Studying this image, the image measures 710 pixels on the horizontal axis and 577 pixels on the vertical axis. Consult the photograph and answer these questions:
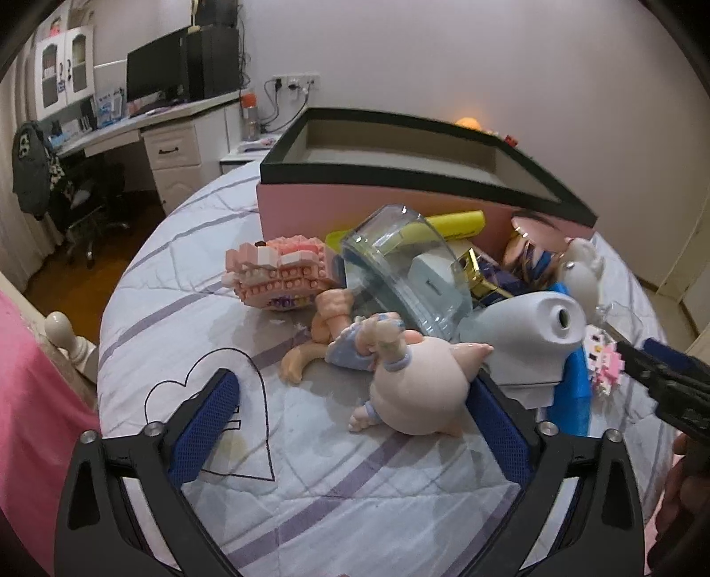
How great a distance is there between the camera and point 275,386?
0.364 feet

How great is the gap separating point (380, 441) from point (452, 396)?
35 millimetres

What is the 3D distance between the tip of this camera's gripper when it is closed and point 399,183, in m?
0.11

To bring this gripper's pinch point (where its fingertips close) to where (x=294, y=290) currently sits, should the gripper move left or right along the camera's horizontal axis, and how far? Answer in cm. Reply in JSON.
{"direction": "left", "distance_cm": 2.2}

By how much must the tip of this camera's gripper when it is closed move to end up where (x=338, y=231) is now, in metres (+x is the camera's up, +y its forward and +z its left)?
(0.074, 0.043, 0.006)

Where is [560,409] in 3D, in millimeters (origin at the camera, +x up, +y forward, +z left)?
(-58, 95, -105)

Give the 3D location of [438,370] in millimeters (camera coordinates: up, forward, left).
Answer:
(-27, 88, -31)

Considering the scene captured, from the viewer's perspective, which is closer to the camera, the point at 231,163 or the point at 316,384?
the point at 316,384

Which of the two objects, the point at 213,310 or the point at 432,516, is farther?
the point at 213,310

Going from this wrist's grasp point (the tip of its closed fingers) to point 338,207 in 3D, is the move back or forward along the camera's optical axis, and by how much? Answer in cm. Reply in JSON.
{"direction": "forward", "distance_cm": 3.4}

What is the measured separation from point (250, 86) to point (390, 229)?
59.87 inches

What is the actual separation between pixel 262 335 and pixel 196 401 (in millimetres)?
53

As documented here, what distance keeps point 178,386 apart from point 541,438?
0.472ft

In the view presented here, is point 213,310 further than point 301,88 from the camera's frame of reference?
No

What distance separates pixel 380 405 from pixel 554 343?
0.248ft

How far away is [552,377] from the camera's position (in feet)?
0.30

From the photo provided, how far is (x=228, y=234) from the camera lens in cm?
18.4

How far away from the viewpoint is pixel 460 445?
0.10 meters

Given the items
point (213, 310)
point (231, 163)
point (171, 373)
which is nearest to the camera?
point (171, 373)

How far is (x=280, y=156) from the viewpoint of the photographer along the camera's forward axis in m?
0.19

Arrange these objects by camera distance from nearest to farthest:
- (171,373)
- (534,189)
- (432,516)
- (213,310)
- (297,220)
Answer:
(432,516) < (171,373) < (213,310) < (297,220) < (534,189)

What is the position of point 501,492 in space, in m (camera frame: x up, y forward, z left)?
(-0.086, 0.079, -0.065)

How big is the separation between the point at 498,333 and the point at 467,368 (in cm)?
2.8

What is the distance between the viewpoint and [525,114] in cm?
97.4

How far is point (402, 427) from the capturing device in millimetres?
92

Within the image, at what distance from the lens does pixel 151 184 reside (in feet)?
5.09

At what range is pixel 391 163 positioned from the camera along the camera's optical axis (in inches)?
11.83
